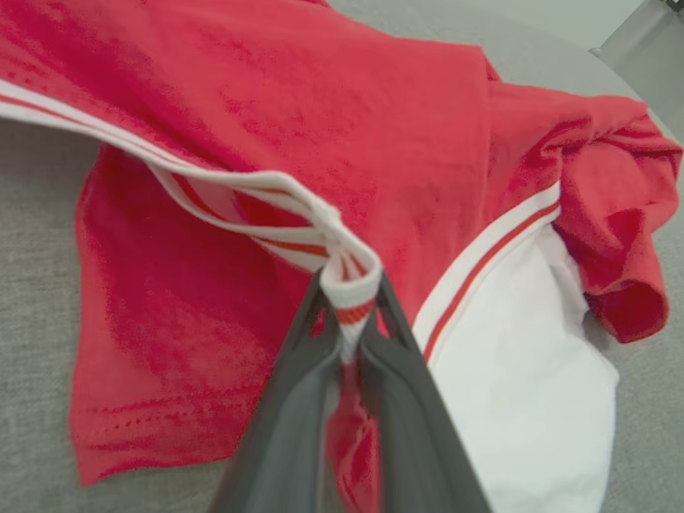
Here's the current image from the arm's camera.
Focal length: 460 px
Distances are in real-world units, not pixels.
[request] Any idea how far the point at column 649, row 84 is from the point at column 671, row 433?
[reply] ~261.6 cm
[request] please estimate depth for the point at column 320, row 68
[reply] ~16.0 cm
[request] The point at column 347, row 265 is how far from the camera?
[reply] ~10.1 cm
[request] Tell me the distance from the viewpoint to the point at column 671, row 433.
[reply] ~21.6 cm
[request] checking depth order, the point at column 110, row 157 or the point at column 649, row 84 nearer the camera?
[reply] The point at column 110, row 157
